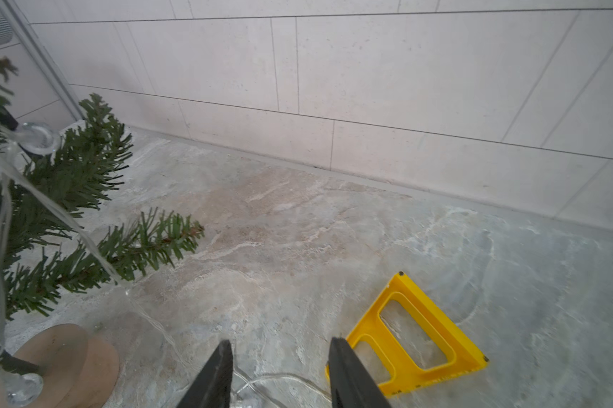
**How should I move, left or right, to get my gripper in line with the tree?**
The answer is left.

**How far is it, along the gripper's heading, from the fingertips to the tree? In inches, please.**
Around 4.0 inches to go.

